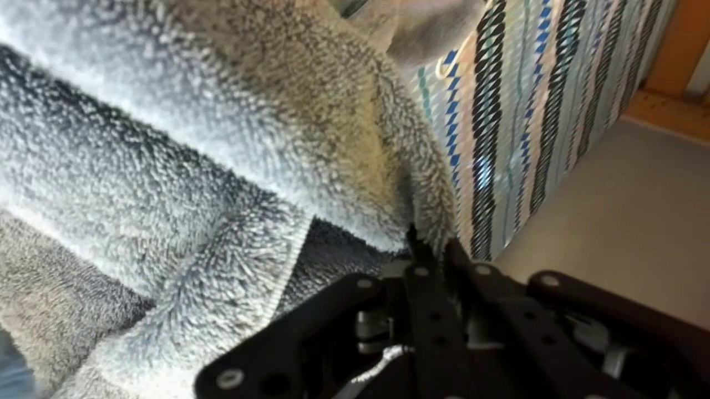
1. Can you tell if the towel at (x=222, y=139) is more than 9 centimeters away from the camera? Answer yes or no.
Yes
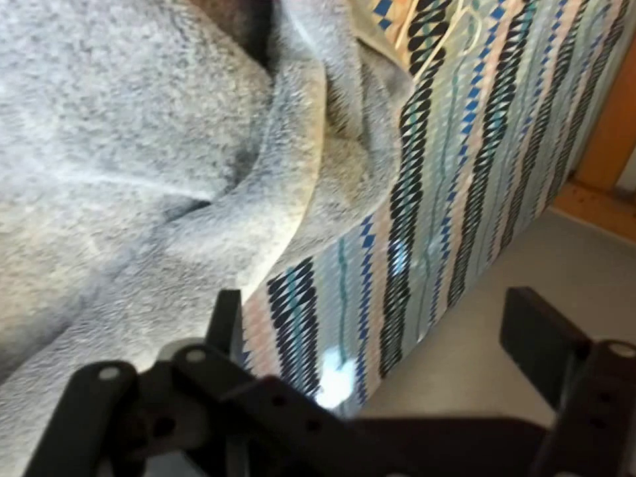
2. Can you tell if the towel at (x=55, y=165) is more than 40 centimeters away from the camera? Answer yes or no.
No
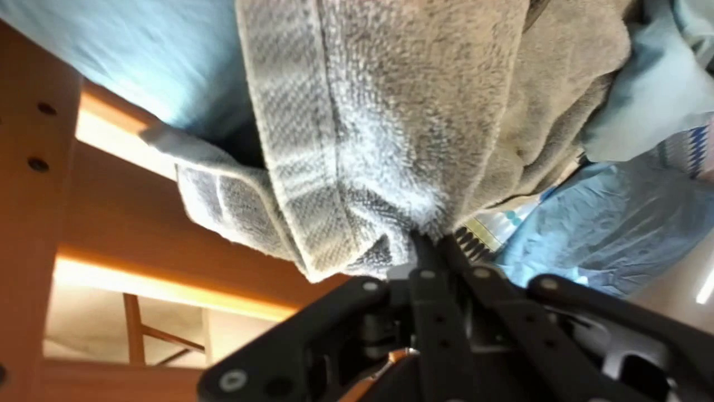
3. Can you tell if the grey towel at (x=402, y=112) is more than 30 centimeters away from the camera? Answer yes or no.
No
